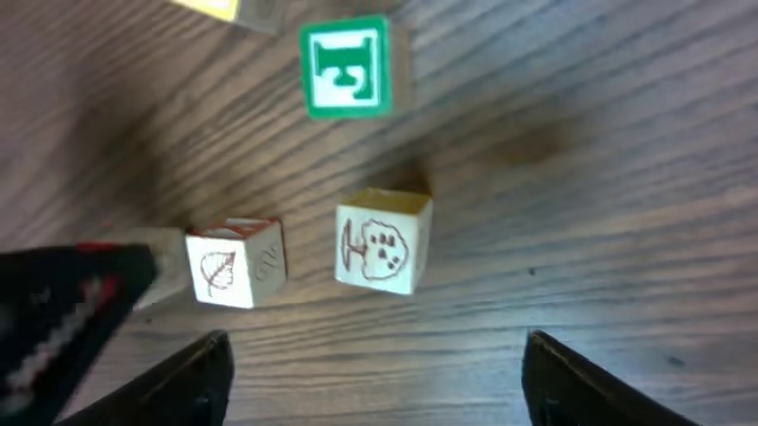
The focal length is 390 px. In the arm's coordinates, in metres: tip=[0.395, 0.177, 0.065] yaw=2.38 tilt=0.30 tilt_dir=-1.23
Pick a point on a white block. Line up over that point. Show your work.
White block: pixel (235, 250)
Going straight down, the gripper lands at: (408, 276)
Offset right in the image ≈ -0.071 m
Offset up in the image ≈ 0.001 m
Image right, in the arm's axes = (cos(yaw), sin(yaw)) = (cos(2.38), sin(2.38)) = (-0.724, 0.690)
Image up, in the arm's axes = (-sin(yaw), cos(yaw)) = (-0.690, -0.724)
Move = offset right × image right + offset up × image up = -0.071 × (-0.724, 0.690) + 0.001 × (-0.690, -0.724) = (0.051, -0.050) m
New position = tip + move = (0.395, 0.177) + (0.051, -0.050) = (0.446, 0.127) m
Distance to move = √(0.051² + (-0.050)²) = 0.071 m
Lined up before moving (within 0.02 m)? 0.071 ≥ 0.02, so no
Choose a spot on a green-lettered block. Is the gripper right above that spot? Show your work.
Green-lettered block: pixel (353, 49)
Going straight down, the gripper lands at: (408, 276)
Offset right in the image ≈ -0.020 m
Offset up in the image ≈ 0.075 m
Image right, in the arm's axes = (cos(yaw), sin(yaw)) = (cos(2.38), sin(2.38)) = (-0.724, 0.690)
Image up, in the arm's axes = (-sin(yaw), cos(yaw)) = (-0.690, -0.724)
Move = offset right × image right + offset up × image up = -0.020 × (-0.724, 0.690) + 0.075 × (-0.690, -0.724) = (-0.037, -0.068) m
New position = tip + move = (0.395, 0.177) + (-0.037, -0.068) = (0.358, 0.109) m
Distance to move = √((-0.037)² + (-0.068)²) = 0.077 m
Lined up (within 0.02 m)? 0.077 ≥ 0.02, so no
